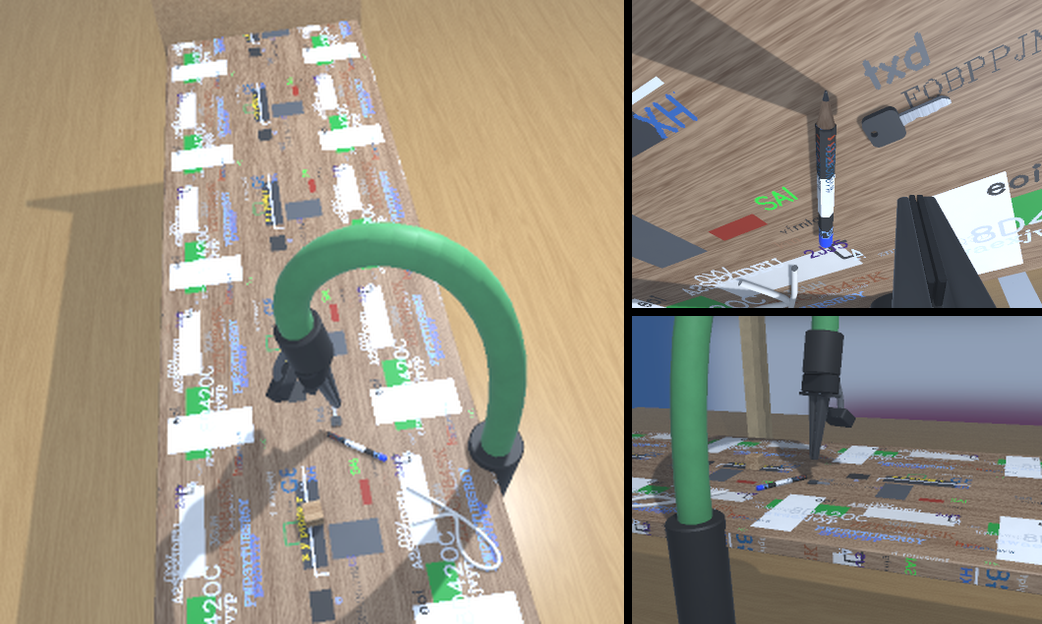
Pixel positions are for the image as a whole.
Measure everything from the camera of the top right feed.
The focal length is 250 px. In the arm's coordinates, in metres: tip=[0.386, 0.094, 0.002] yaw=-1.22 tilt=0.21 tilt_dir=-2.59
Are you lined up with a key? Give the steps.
Key: pixel (895, 122)
Where the gripper would land: (898, 132)
Offset right in the image ≈ -0.001 m
Offset up in the image ≈ 0.007 m
Image right, in the arm's axes = (cos(yaw), sin(yaw)) = (cos(-1.22), sin(-1.22)) = (0.344, -0.939)
Image up, in the arm's axes = (-sin(yaw), cos(yaw)) = (0.939, 0.344)
Move = offset right * image right + offset up * image up = -0.001 * (0.344, -0.939) + 0.007 * (0.939, 0.344) = (0.006, 0.003) m
Goal = tip + move = (0.386, 0.094) + (0.006, 0.003) = (0.392, 0.097) m
Length of the move = sqrt(0.006^2 + 0.003^2) = 0.007 m
Lined up (within 0.02 m)? 0.007 < 0.02, so yes
